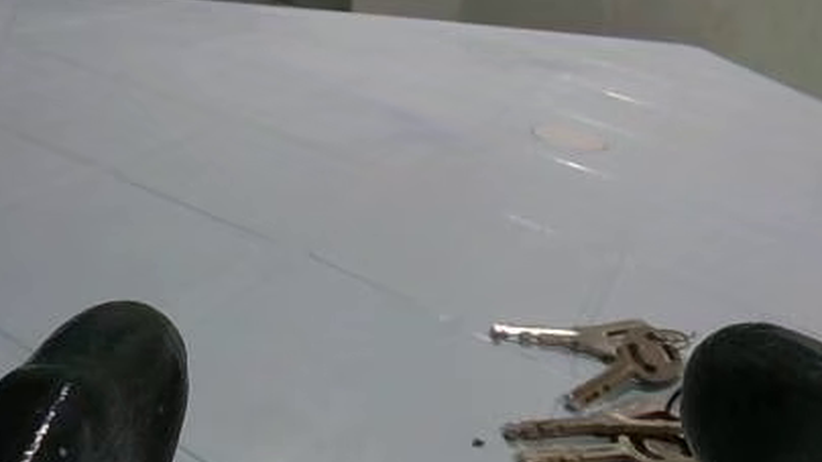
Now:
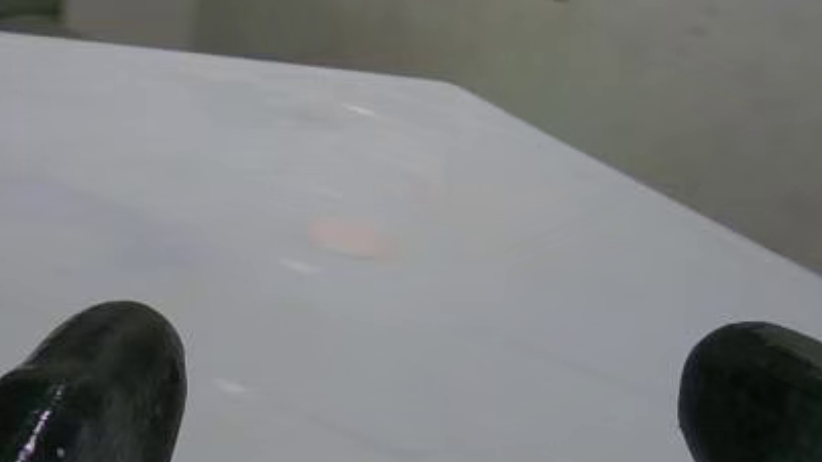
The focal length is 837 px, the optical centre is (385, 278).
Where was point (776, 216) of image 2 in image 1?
out of view
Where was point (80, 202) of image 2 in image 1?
[364, 104]
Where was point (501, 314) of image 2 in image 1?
[688, 184]
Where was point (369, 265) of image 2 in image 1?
[581, 150]
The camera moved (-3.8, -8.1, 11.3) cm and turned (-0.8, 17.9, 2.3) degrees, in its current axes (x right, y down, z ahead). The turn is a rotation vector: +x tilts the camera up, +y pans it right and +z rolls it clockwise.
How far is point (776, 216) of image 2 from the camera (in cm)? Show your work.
Match in image 1: out of view, so can't triangulate
Depth by eye ≈ 89.7 cm
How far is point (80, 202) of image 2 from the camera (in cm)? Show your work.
Match in image 1: (364, 104)
Lens distortion: small
Without the rotation = (364, 104) rotated by (0.8, -17.9, -2.3) degrees = (83, 87)
Disparity in y = 87 - 202 = -115 px
Pixels from centre = 87 - 278 = -191 px
Depth = (focal length · move down - pixels from centre · move ahead) / disparity = (837 · (-8.1) - (-191) · 11.3) / (-115) = (-6779.7 - (-2158.3)) / (-115) = -4621.4 / (-115) = 40.2 cm
